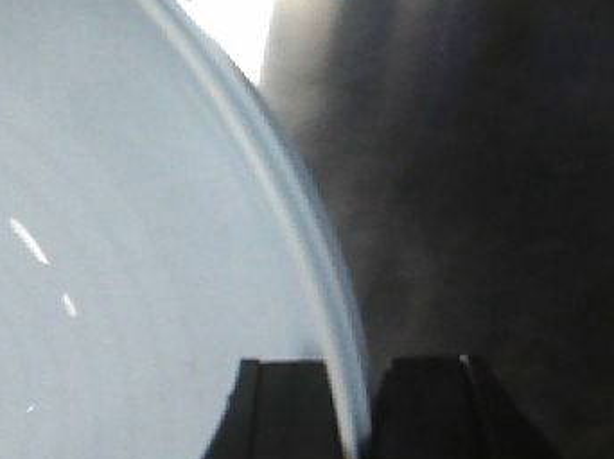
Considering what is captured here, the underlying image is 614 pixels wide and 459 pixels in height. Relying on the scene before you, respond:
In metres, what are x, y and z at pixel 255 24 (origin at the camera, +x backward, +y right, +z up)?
(-0.354, -0.020, 0.083)

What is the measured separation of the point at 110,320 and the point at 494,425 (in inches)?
3.36

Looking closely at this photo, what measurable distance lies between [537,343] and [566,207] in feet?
0.159

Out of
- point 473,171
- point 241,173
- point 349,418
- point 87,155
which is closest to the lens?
point 349,418

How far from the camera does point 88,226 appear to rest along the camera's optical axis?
0.524ft

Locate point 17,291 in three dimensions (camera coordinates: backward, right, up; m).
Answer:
(-0.168, -0.053, -0.011)

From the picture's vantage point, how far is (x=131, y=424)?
0.532ft

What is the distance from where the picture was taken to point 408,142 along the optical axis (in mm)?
314

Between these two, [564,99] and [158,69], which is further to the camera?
[564,99]

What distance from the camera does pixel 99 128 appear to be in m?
0.154

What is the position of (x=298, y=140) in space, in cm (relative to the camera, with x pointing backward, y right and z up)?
(-32.7, -0.3, 3.3)

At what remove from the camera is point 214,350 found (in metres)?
0.151

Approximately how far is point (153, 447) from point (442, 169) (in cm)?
17.4

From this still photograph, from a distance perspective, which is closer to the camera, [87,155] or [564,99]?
[87,155]

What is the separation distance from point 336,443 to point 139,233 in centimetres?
7.0

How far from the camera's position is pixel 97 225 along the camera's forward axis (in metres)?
0.159

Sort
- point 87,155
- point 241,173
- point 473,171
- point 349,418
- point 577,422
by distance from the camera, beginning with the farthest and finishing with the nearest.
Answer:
point 473,171
point 577,422
point 87,155
point 241,173
point 349,418

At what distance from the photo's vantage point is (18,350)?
0.170 meters

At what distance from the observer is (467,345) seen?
0.274m

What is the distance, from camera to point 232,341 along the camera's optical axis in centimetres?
14.8

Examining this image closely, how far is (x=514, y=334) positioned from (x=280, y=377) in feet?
0.575

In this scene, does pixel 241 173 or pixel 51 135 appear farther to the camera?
pixel 51 135

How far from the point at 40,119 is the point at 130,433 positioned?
0.058 meters
